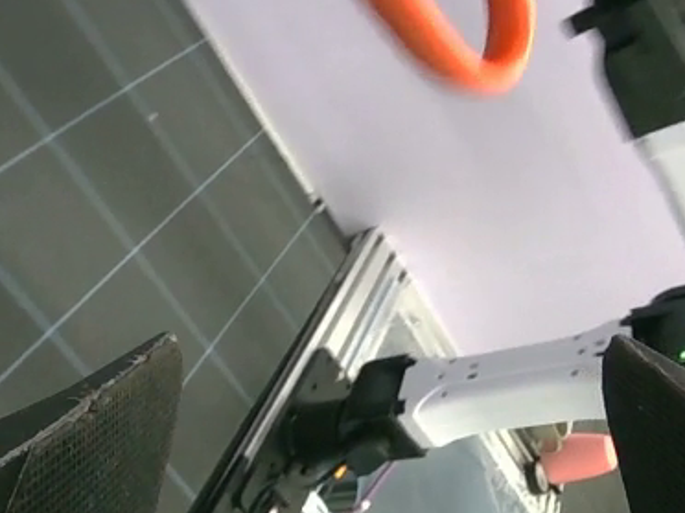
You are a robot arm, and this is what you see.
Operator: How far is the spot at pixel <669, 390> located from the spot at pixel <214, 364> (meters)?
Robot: 0.574 m
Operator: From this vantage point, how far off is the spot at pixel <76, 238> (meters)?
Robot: 0.572 m
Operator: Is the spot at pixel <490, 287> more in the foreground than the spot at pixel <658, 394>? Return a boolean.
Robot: false
